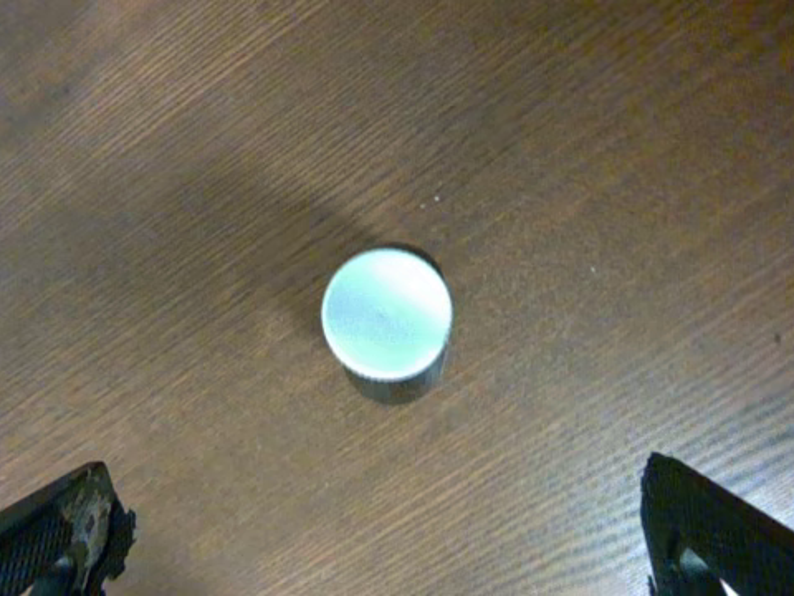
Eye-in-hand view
need width of the white cap
I need it in centimeters. Round it.
=> 3
How far away does the white cap sit from the point where this was shot in centimeters? Round it.
=> 12
